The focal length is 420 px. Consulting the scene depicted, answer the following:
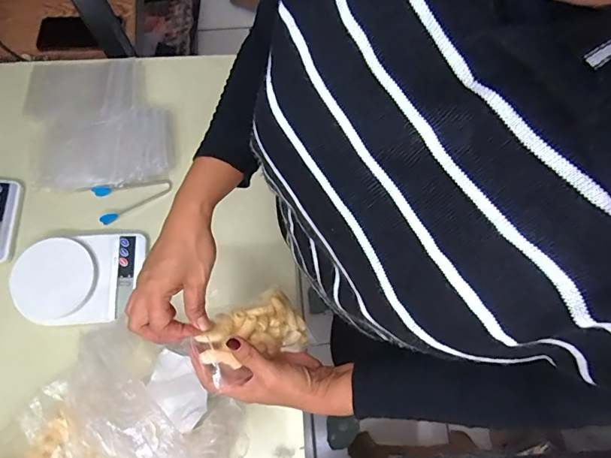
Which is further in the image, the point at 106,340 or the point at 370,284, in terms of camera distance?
the point at 106,340

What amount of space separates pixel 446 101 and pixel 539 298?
0.347ft

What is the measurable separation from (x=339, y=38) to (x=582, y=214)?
0.506ft

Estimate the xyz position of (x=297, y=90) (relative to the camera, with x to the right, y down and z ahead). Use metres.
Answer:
(-0.005, -0.088, 0.268)

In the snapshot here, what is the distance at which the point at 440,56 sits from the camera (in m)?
0.207

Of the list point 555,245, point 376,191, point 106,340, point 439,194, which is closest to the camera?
point 555,245

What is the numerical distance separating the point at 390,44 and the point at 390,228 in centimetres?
10.0

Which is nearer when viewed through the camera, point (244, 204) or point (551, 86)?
point (551, 86)

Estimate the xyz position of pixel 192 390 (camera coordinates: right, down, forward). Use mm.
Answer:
(-150, 215, 564)

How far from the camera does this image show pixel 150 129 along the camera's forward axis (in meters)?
0.648

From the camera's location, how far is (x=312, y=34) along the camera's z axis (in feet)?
0.830

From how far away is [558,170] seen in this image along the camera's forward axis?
0.596 ft

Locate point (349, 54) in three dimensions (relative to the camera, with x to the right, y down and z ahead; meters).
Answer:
(0.025, -0.099, 0.240)

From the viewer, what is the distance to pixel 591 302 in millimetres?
190

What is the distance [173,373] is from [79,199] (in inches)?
12.24

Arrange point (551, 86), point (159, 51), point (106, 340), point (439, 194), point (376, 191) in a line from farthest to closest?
point (159, 51), point (106, 340), point (376, 191), point (439, 194), point (551, 86)

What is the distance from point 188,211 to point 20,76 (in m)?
0.528

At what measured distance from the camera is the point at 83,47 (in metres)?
0.831

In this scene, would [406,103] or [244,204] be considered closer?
[406,103]

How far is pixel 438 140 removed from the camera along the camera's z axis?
8.60 inches

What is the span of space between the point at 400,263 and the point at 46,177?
617 mm

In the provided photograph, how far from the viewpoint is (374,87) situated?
23.7 cm

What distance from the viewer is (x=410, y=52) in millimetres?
216
